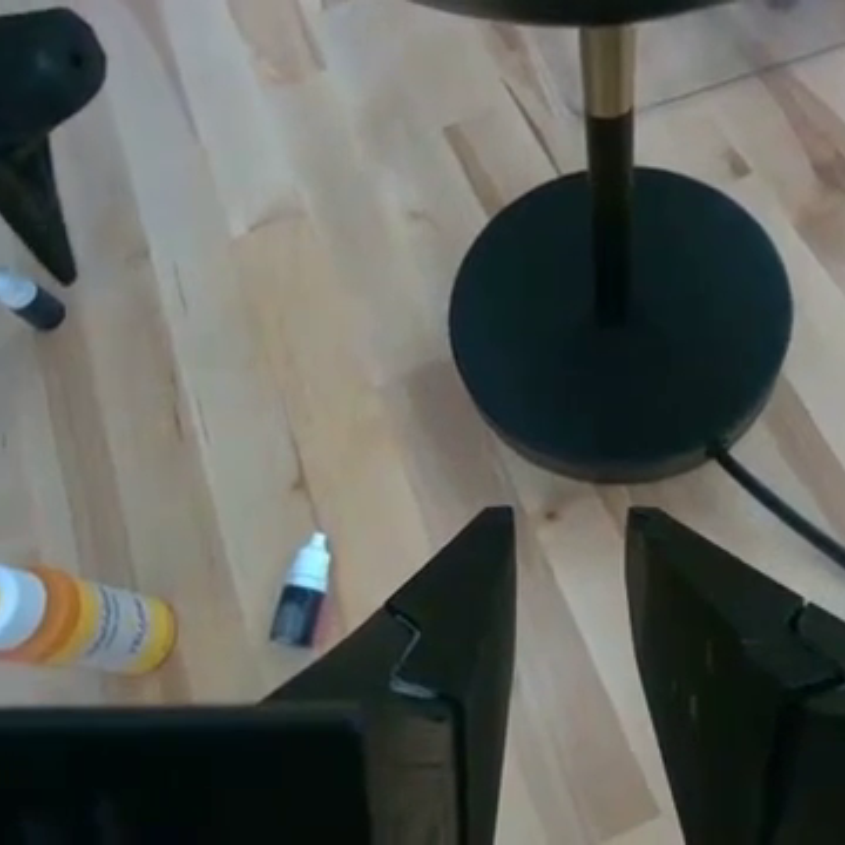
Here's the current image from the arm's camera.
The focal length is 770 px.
Want the orange bottle near (34,613) closer to the image centre? Push it from which side, right or left?
Answer:
left
With the gripper at the image centre, which of its sides is less likely to bump the orange bottle near (34,613), left or right?
Answer:
right
